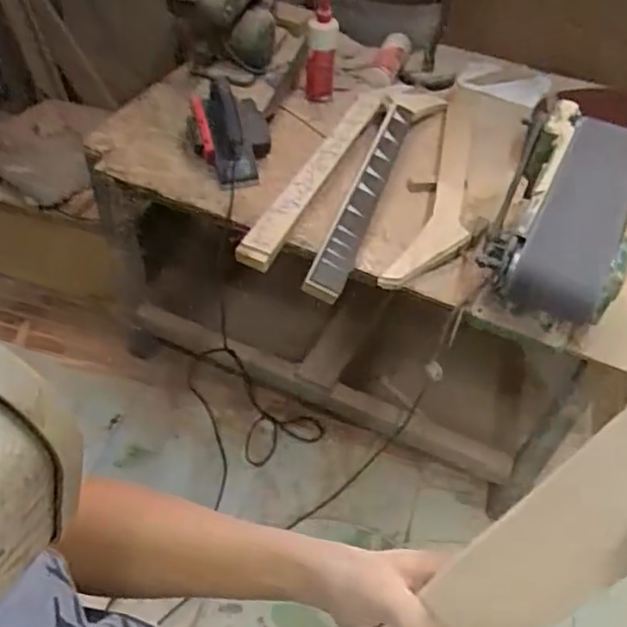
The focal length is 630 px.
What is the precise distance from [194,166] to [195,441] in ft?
2.427

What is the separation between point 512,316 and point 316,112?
0.622 meters

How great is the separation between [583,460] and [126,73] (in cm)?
176.5

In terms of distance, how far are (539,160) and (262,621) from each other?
1.072 m

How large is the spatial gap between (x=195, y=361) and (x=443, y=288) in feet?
2.675

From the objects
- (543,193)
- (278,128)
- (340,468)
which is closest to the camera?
(543,193)

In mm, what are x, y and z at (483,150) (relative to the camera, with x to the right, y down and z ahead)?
(356, -341, 1308)

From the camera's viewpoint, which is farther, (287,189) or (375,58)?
(375,58)

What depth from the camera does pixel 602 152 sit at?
34.80 inches

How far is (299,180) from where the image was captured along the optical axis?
114.9 centimetres

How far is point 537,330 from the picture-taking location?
1001 mm

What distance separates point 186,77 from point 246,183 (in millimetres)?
328

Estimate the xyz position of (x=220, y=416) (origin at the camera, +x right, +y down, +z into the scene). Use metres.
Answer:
(-0.241, 0.265, 1.613)

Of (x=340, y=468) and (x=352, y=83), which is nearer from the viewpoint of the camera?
(x=352, y=83)

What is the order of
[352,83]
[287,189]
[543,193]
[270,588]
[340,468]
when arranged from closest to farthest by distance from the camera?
[270,588] → [543,193] → [287,189] → [352,83] → [340,468]

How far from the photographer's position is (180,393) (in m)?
1.625

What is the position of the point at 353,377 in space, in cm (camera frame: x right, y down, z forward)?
(10.7, 17.1, 166.9)

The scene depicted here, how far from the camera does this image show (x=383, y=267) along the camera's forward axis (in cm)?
106.7

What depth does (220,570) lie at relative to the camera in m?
0.427

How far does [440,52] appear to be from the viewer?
59.77 inches

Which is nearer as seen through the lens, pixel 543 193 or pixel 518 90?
pixel 543 193

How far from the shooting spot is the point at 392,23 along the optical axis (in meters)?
1.466

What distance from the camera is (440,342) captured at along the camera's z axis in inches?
62.23
